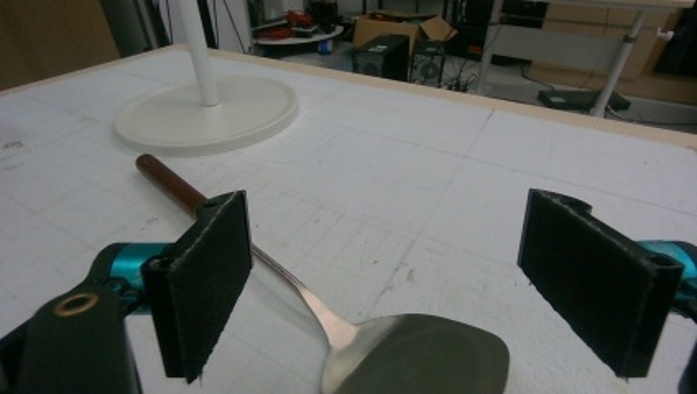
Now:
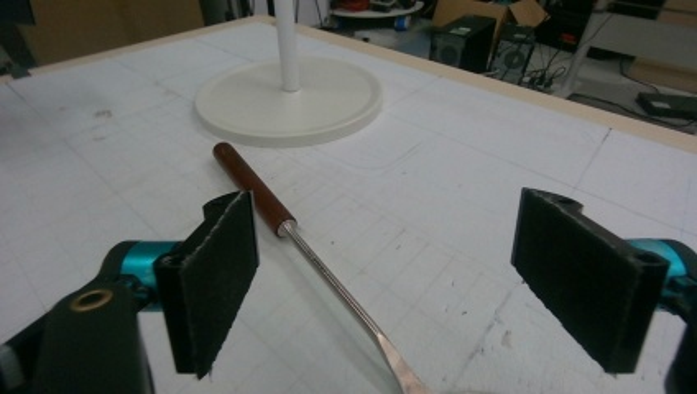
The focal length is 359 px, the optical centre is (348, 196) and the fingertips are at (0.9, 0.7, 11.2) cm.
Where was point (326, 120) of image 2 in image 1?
[245, 127]
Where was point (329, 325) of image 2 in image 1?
[257, 290]
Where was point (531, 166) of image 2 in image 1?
[430, 145]
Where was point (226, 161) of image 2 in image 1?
[150, 171]
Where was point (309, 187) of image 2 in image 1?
[233, 184]
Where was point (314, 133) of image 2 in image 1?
[235, 139]
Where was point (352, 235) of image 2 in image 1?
[275, 217]
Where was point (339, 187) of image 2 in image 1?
[261, 181]
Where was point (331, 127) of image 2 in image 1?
[250, 131]
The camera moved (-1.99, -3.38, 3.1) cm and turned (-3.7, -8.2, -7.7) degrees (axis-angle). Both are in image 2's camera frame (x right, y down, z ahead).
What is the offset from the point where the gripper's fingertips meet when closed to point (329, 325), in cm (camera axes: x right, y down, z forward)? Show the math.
Same point in image 1: (257, 290)
Lens distortion: small
Without the rotation = (257, 290) rotated by (3.7, 8.2, 7.7) degrees = (301, 254)
Parallax in y = 254 - 325 = -71 px
Pixels from centre = 254 - 196 = 58 px
Depth = (focal length × move down - pixels from centre × move ahead) / parallax = (359 × (-3.38) - 58 × 3.1) / (-71) = (-1213.42 - 179.8) / (-71) = -1393.22 / (-71) = 19.6 cm
Right of the camera = (x - centre x) × depth / focal length = (329 - 348) × 19.6 / 359 = -1.0 cm
Down from the camera = (y - centre y) × depth / focal length = (325 - 196) × 19.6 / 359 = 7.0 cm
From the fingertips = (right, down, depth) - fingertips = (-1.0, 7.0, 19.6) - (0.9, 0.7, 11.2) = (-1.9, 6.3, 8.4) cm
Between the fingers? no
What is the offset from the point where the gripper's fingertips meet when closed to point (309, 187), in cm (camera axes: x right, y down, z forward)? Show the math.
Same point in image 1: (233, 184)
Lens distortion: small
Without the rotation = (233, 184) rotated by (3.7, 8.2, 7.7) degrees = (291, 150)
Parallax in y = 150 - 187 = -37 px
Pixels from centre = 150 - 196 = -46 px
Depth = (focal length × move down - pixels from centre × move ahead) / parallax = (359 × (-3.38) - (-46) × 3.1) / (-37) = (-1213.42 - (-142.6)) / (-37) = -1070.82 / (-37) = 28.9 cm
Right of the camera = (x - centre x) × depth / focal length = (309 - 348) × 28.9 / 359 = -3.1 cm
Down from the camera = (y - centre y) × depth / focal length = (187 - 196) × 28.9 / 359 = -0.7 cm
From the fingertips = (right, down, depth) - fingertips = (-3.1, -0.7, 28.9) - (0.9, 0.7, 11.2) = (-4.0, -1.4, 17.7) cm
Between the fingers? no
